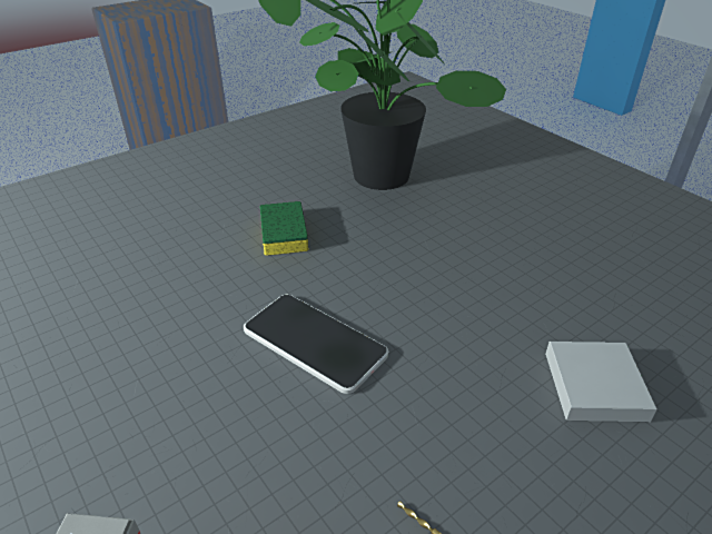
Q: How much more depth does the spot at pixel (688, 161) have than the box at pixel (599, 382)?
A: Approximately 188.0 centimeters.
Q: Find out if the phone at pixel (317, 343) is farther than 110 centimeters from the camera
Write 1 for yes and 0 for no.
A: 0
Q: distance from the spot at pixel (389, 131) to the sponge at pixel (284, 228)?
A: Approximately 20.9 centimeters.
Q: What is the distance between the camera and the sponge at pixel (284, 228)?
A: Approximately 78.3 centimeters.
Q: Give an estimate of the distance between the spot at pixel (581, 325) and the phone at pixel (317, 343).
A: Approximately 30.7 centimeters.
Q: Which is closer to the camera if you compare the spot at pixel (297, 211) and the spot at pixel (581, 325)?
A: The spot at pixel (581, 325).
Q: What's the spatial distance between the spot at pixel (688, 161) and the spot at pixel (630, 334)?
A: Approximately 217.7 centimeters.
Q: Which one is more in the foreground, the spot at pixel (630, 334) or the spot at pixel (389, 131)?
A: The spot at pixel (630, 334).
